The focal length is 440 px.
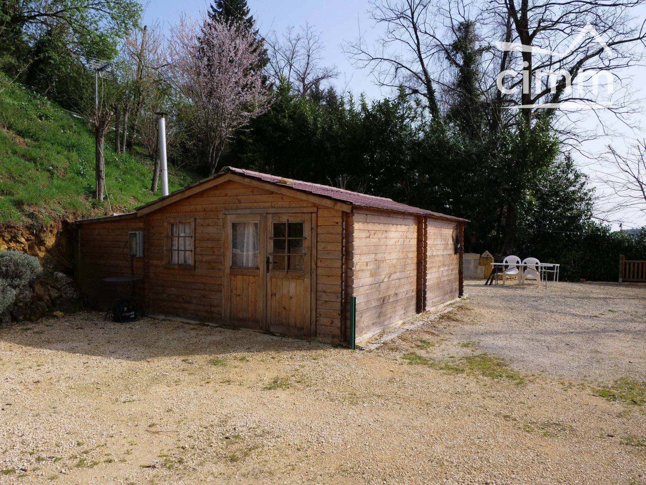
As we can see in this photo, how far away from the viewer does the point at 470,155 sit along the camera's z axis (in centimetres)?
1770

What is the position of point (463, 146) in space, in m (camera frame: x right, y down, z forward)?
(5.66, -3.88, 17.86)

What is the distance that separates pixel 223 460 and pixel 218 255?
16.0 ft

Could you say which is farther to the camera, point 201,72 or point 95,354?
point 201,72

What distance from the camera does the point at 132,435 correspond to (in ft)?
12.1

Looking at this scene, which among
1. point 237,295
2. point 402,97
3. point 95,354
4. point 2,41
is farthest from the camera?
point 402,97

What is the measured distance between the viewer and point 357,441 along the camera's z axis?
3.61 meters

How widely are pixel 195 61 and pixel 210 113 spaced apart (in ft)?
6.92

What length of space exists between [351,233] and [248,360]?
2.32 metres

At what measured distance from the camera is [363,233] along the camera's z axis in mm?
6848

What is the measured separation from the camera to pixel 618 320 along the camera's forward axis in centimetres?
908

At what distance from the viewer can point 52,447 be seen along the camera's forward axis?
3.47m

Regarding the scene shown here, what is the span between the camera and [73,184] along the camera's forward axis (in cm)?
1158

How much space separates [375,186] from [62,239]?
1213cm

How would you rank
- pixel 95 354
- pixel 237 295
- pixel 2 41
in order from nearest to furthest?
1. pixel 95 354
2. pixel 237 295
3. pixel 2 41

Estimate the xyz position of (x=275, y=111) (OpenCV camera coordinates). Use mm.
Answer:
(-2116, -5810, 19641)

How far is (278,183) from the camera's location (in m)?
7.05

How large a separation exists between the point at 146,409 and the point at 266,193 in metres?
3.97

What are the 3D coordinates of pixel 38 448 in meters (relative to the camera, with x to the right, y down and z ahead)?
(-2.22, 1.60, 3.45)

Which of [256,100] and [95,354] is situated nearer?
[95,354]

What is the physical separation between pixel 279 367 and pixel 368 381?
3.88 ft

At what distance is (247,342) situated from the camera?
6.80 meters

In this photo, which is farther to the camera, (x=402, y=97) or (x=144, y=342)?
(x=402, y=97)
